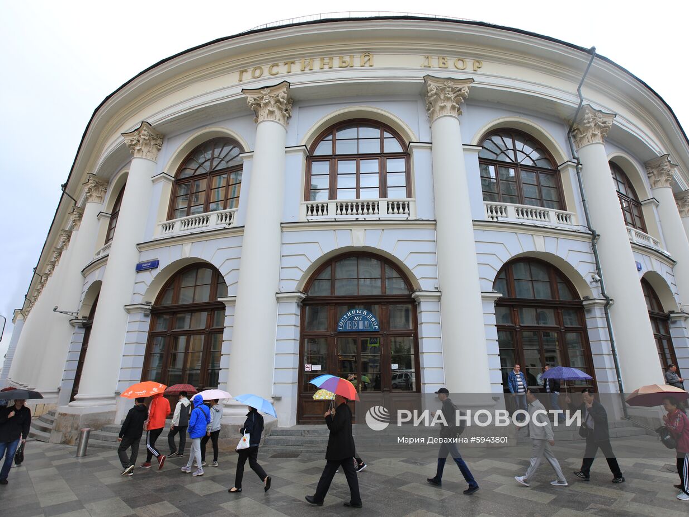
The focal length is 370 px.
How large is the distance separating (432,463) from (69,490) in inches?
274

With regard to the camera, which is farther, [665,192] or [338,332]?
[665,192]

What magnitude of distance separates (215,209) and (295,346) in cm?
664

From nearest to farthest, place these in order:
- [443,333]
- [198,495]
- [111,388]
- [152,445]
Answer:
1. [198,495]
2. [152,445]
3. [443,333]
4. [111,388]

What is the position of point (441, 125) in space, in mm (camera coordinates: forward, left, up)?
(12991, -3435, 4701)

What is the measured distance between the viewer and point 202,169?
52.4 ft

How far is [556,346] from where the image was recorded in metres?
12.6

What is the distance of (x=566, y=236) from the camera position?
522 inches

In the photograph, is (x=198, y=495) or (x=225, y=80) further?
(x=225, y=80)

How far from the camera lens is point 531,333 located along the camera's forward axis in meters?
12.5

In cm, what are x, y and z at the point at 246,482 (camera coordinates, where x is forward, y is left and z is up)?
(697, 182, -418)

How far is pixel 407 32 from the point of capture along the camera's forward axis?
13.8m

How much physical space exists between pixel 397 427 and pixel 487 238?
22.2 feet

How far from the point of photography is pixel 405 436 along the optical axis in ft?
33.1

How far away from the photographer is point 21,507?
238 inches

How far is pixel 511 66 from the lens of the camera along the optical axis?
14.4 m

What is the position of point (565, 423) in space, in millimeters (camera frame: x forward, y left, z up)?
(10847, -6573, -4919)

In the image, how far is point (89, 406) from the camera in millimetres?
12607

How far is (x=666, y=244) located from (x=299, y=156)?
1728 cm

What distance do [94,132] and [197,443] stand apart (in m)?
18.8

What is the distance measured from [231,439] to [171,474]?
2484mm

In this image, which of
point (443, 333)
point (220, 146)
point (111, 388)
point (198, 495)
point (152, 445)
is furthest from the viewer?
point (220, 146)
